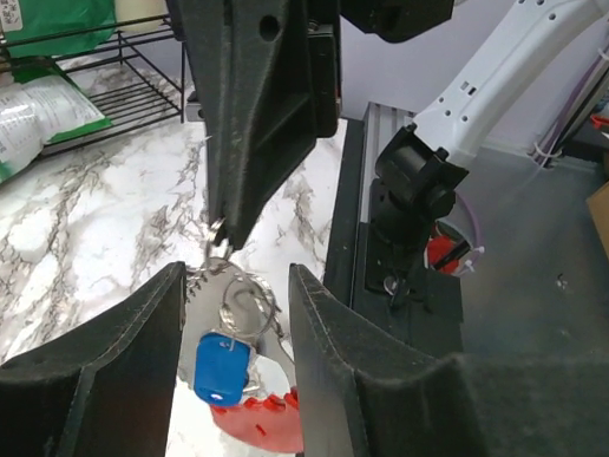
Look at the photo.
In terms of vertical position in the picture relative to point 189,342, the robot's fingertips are further up.
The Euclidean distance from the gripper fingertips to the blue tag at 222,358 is 5.6cm.
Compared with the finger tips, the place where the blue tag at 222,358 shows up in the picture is lower.
